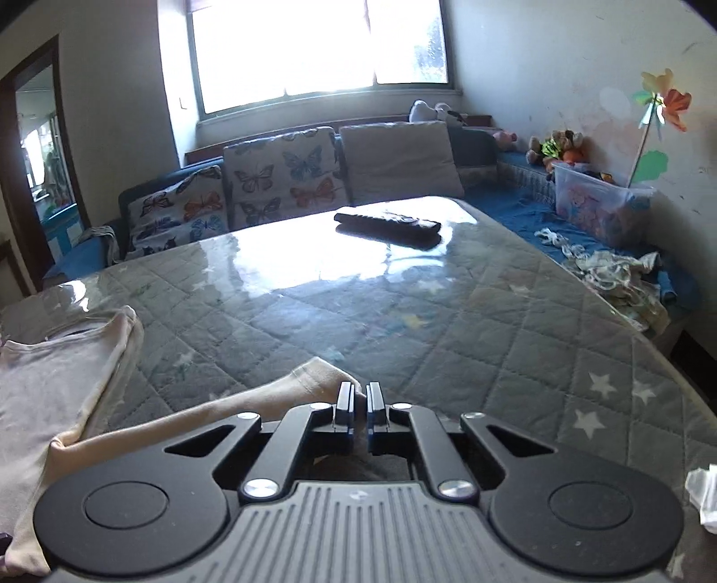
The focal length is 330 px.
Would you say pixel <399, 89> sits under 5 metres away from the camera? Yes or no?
Yes
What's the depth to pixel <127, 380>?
Maybe 0.24 metres.
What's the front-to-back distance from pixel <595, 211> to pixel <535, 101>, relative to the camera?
0.44 metres, approximately.
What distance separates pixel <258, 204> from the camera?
Roughly 1.60 metres from the viewpoint.
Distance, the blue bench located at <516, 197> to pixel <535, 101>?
Roughly 0.67 metres.
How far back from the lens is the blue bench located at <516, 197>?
Somewhere near 1.50 metres.
